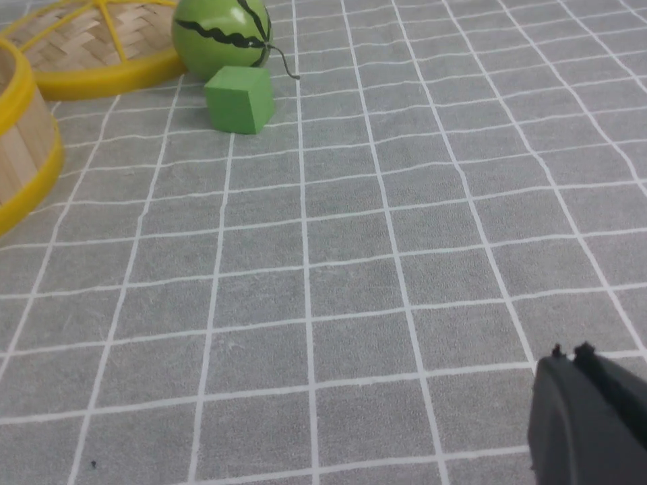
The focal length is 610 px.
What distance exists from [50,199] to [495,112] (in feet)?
1.011

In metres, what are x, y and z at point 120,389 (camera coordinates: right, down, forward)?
(-0.093, 0.068, 0.282)

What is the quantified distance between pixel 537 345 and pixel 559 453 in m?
0.207

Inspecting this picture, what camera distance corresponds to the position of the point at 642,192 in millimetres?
355

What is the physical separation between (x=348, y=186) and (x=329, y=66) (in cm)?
17.3

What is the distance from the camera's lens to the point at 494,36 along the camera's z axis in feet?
1.746

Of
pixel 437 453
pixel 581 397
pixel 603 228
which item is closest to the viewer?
pixel 581 397

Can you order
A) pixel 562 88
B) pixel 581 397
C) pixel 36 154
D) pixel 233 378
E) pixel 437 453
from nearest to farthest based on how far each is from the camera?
pixel 581 397 < pixel 437 453 < pixel 233 378 < pixel 36 154 < pixel 562 88

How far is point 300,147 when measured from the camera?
424mm

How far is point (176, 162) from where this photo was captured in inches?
16.63

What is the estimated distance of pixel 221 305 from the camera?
31.7cm

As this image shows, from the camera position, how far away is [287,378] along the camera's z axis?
278 mm

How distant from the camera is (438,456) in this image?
0.792ft

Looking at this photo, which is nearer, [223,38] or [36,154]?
[36,154]

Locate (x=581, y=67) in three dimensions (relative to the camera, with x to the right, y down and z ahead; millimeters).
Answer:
(199, -135, 476)

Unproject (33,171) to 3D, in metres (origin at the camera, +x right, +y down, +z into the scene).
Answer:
(-0.183, -0.045, 0.391)

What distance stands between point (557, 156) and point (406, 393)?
0.678ft

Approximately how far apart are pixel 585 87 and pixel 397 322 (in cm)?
26.8

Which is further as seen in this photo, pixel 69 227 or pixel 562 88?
pixel 562 88

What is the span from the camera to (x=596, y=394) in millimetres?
94

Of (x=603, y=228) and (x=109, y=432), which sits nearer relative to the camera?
(x=109, y=432)

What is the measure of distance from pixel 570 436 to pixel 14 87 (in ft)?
1.275

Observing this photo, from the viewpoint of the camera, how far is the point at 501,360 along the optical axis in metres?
0.273
